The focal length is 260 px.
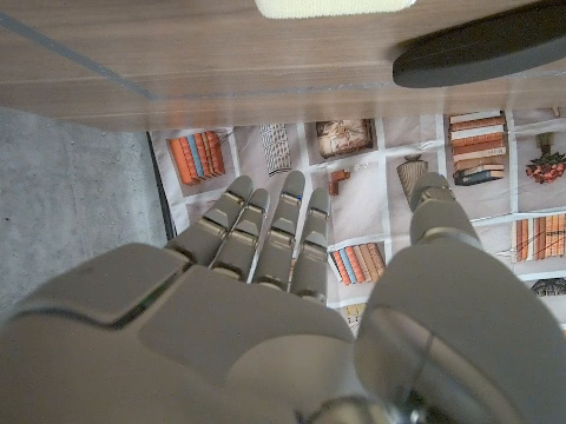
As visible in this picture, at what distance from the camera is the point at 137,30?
22.2cm

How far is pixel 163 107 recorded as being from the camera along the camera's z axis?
0.45 metres

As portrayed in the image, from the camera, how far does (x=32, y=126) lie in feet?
1.50

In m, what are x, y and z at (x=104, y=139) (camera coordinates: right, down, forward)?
(-0.391, -0.146, 0.615)

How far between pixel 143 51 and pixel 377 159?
529 mm

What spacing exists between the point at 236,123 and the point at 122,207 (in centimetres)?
33.4

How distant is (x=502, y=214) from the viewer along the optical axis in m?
0.62

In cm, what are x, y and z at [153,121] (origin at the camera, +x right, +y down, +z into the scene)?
(-25.9, -16.8, 55.8)

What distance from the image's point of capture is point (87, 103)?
1.343 feet

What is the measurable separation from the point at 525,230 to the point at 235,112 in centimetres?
74.5

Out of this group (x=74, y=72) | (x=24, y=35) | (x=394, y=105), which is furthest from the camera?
(x=394, y=105)

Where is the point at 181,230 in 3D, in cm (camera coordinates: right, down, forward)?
(-27.2, 4.7, 72.8)

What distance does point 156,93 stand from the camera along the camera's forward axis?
0.38 m

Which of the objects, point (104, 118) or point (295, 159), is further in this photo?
point (295, 159)

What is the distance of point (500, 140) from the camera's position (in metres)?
0.61

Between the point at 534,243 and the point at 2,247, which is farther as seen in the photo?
the point at 534,243

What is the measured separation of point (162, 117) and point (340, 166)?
15.70 inches

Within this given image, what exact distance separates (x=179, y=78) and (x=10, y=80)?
0.18m

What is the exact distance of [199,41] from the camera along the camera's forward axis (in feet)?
0.80

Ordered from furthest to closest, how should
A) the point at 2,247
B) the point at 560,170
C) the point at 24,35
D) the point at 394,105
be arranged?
the point at 560,170
the point at 394,105
the point at 2,247
the point at 24,35

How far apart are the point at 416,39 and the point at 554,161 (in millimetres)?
645

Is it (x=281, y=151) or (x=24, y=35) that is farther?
(x=281, y=151)

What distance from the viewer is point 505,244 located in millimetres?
630
